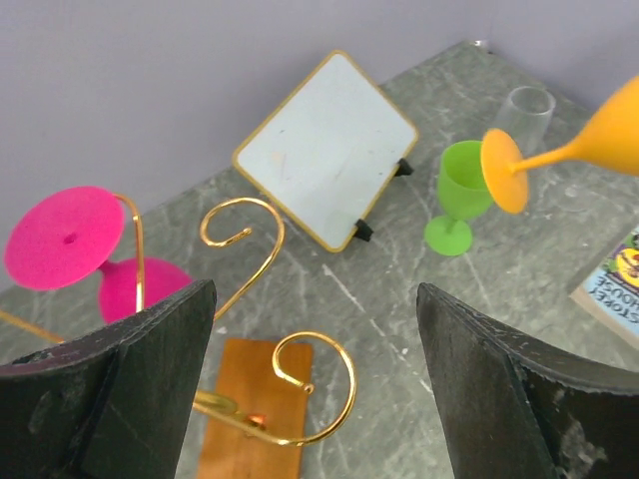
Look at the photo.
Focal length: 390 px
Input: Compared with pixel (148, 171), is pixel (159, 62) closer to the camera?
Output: yes
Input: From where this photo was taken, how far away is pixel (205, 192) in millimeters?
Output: about 697 millimetres
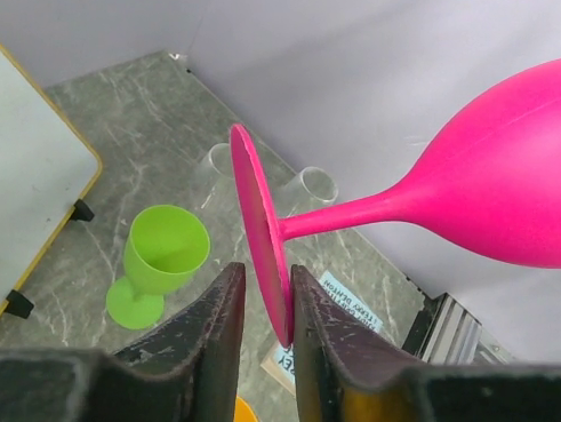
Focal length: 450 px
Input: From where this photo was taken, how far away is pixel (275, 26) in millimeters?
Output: about 790 millimetres
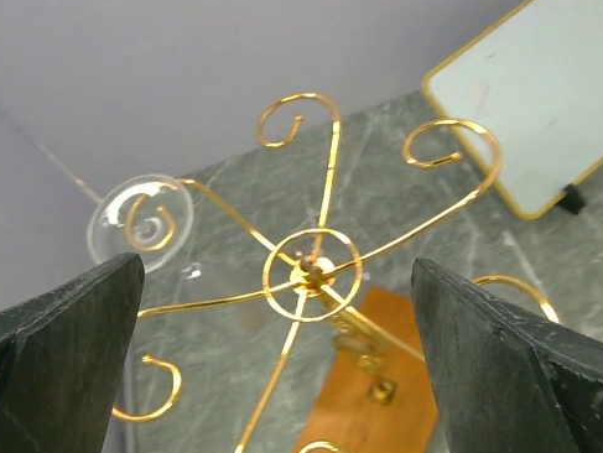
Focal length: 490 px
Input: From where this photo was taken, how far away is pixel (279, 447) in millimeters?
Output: about 539 millimetres
